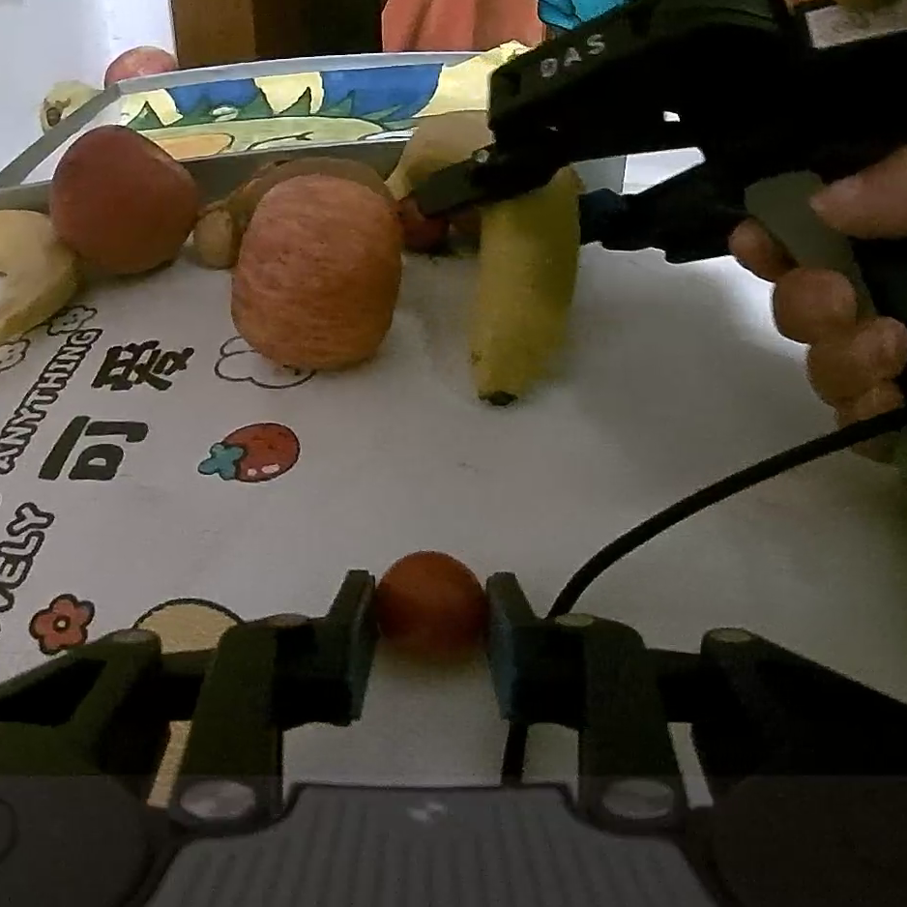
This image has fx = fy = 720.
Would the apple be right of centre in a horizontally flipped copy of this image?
yes
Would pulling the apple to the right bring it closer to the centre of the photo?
yes
